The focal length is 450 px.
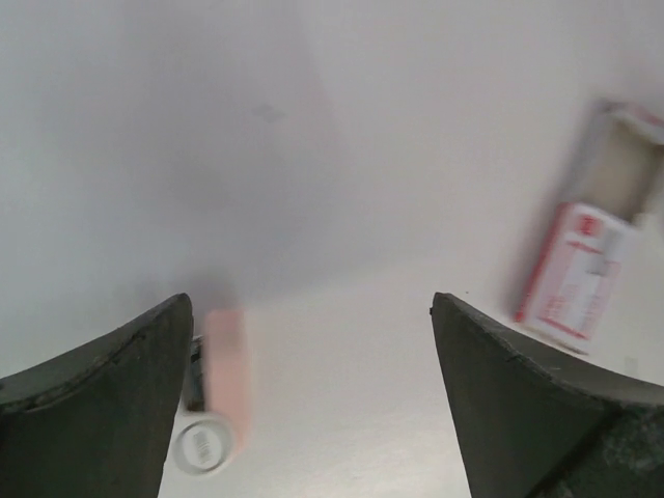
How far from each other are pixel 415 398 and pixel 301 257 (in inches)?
3.52

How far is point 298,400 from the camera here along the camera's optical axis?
8.36 inches

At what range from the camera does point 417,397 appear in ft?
0.725

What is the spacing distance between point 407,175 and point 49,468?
19.1cm

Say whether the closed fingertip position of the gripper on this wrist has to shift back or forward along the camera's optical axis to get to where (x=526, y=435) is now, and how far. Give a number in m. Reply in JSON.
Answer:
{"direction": "back", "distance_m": 0.064}

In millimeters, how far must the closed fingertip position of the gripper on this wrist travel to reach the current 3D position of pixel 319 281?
67

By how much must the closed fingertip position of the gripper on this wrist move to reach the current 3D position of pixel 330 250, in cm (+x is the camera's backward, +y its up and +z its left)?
(-6.9, 1.8, -0.6)

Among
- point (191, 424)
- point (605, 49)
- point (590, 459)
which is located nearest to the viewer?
point (590, 459)

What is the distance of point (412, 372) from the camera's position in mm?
221

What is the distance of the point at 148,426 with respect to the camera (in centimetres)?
10.7

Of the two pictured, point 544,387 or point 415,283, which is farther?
point 415,283

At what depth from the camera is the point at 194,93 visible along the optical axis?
21.2 cm

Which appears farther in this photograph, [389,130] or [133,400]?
[389,130]

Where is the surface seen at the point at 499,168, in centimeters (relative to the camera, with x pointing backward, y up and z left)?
(-23.3, 4.1, -8.6)

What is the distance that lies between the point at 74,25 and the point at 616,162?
27.7 cm

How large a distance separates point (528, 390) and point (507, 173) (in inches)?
6.77

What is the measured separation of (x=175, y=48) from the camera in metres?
0.212

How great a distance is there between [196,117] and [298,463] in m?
0.171

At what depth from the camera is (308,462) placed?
0.212m

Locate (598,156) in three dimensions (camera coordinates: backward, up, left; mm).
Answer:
(-233, 48, -137)

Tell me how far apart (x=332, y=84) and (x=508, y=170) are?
0.330 feet

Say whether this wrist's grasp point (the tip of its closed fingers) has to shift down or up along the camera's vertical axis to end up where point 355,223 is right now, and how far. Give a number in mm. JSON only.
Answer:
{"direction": "up", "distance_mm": 31}

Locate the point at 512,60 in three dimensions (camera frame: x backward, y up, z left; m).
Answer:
(-0.238, 0.099, -0.094)

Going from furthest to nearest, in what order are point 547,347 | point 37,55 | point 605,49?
1. point 605,49
2. point 37,55
3. point 547,347

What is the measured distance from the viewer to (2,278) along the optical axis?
0.195 meters

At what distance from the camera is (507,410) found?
0.305ft
